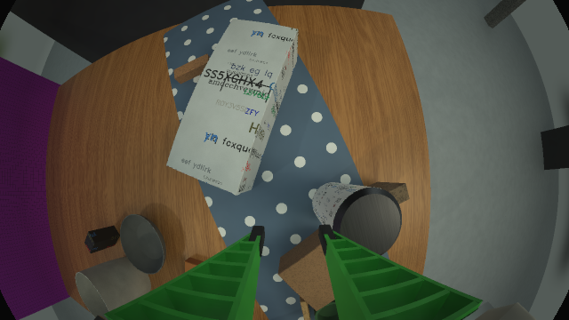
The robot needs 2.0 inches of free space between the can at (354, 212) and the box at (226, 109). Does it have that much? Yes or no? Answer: Yes.
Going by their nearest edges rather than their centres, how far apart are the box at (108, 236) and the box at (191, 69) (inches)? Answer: 11.5 inches.
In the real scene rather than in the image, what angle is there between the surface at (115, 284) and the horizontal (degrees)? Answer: 89°.
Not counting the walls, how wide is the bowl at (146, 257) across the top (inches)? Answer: 3.8 inches.
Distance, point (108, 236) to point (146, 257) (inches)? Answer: 3.3 inches.
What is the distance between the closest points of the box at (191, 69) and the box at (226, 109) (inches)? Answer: 1.4 inches.
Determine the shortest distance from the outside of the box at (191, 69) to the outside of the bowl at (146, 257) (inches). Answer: 8.4 inches.
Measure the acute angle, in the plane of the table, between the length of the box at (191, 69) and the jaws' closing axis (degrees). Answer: 18°.
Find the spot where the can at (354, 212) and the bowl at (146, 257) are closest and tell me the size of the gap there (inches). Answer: 8.6 inches.
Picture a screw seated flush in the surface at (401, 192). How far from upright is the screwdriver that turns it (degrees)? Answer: 1°.
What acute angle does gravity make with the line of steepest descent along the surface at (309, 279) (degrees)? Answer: 90°.
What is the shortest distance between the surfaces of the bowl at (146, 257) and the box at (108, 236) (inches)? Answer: 1.5 inches.
